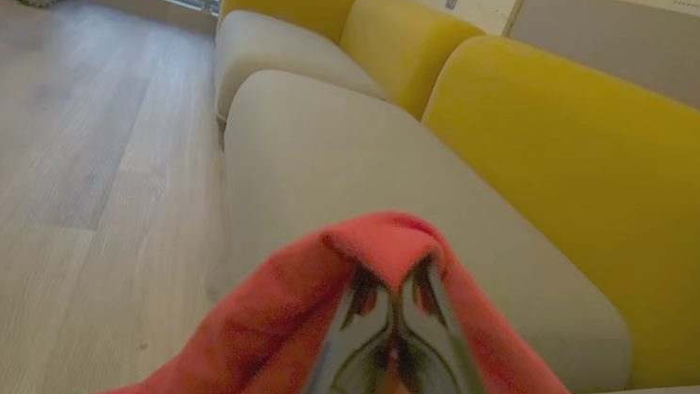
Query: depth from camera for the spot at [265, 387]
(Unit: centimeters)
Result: 10.7 cm
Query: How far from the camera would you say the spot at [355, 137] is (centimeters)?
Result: 100.7 cm
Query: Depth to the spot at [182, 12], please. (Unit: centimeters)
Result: 313.8 cm
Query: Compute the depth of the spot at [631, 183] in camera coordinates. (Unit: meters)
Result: 0.792 m
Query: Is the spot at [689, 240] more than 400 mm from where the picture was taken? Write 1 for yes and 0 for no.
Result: 1
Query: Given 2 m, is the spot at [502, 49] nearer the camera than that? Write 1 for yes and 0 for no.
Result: 1
